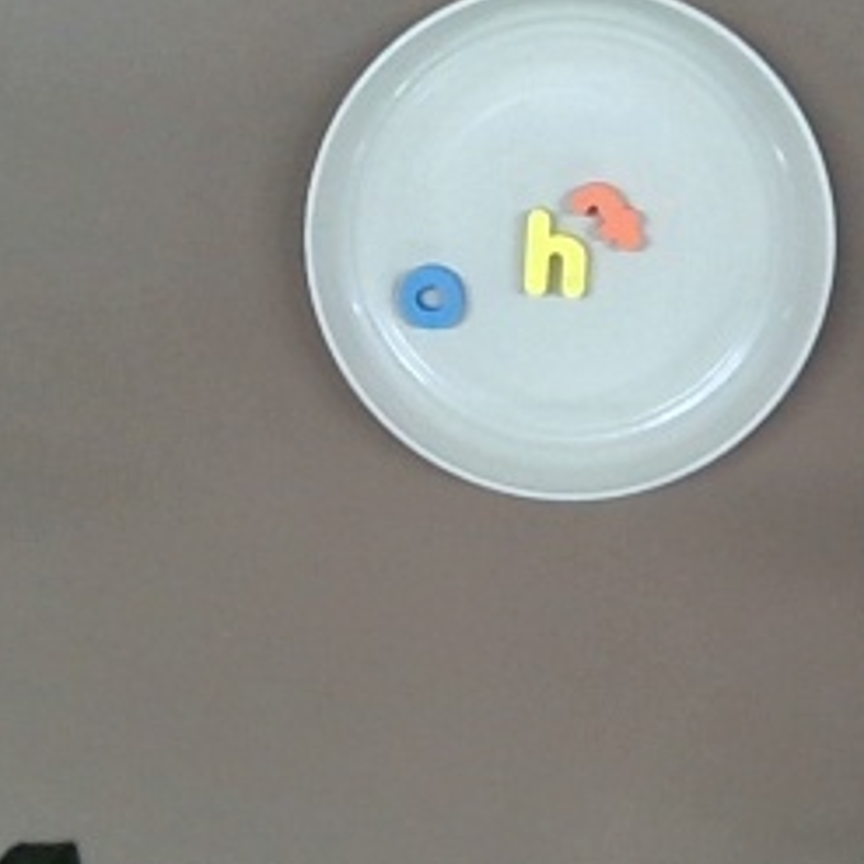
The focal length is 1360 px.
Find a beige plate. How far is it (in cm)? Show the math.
Pixel: (683, 138)
Opposite edges: (306, 239), (834, 239)
Apparent size = 834 − 306 = 528 px
Physical size ≈ 19.8 cm
Depth = focal length × physical size ÷ apparent size = 1360 × 19.8 ÷ 528 = 51.0 cm
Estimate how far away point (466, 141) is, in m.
0.52
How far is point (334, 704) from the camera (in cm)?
59.8
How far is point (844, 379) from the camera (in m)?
0.55
